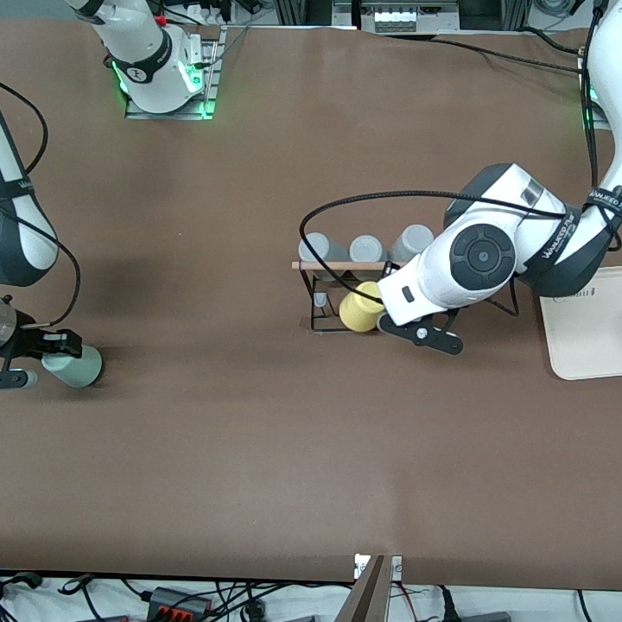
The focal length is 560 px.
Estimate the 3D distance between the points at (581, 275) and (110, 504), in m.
0.886
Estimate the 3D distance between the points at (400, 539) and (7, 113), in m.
1.253
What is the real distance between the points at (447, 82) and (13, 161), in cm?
90.1
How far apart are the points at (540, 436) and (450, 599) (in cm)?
32.1
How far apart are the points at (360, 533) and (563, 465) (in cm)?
38.4
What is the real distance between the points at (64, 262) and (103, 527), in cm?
53.3
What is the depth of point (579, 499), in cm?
100.3
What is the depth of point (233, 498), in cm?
100.4
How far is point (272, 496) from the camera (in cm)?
100.5
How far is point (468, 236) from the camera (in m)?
0.580
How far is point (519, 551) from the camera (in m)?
0.977
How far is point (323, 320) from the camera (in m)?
1.111
